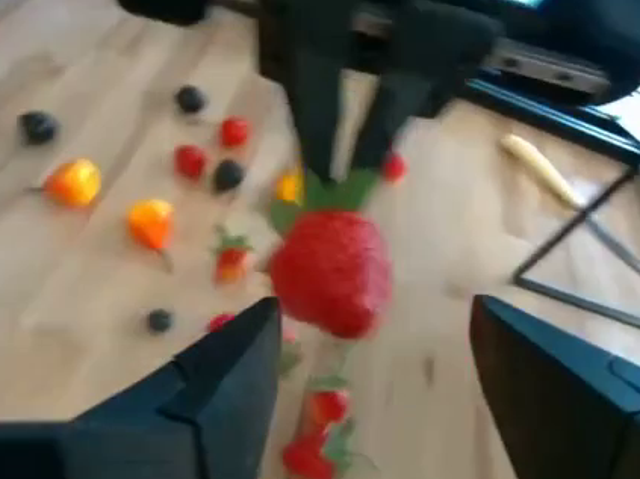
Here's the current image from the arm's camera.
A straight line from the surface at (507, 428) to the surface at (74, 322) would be 274 millimetres long.
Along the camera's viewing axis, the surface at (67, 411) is 266 millimetres out.
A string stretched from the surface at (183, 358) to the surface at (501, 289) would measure 380 millimetres.
